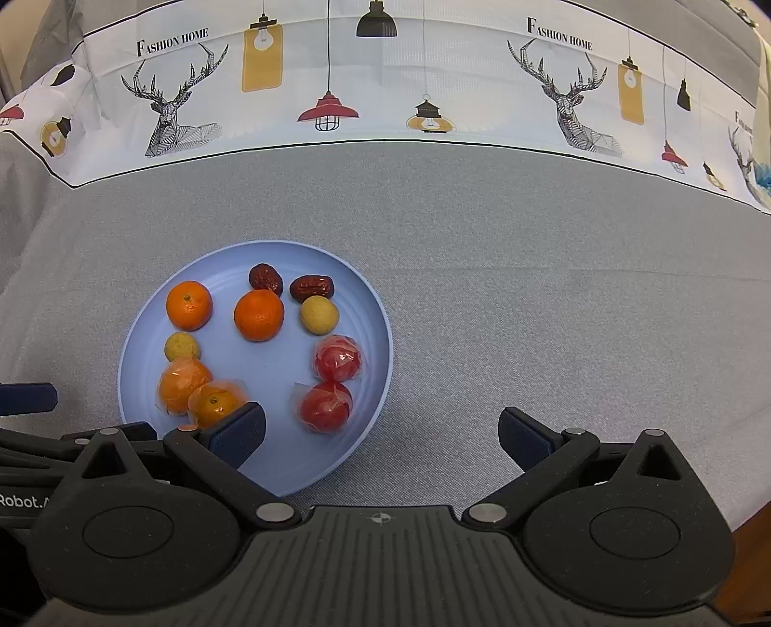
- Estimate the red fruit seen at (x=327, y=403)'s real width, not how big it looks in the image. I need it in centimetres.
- 2.9 centimetres
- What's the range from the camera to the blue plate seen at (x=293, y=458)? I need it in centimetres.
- 20.9 centimetres
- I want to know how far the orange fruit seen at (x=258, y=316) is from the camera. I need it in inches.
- 9.4 inches
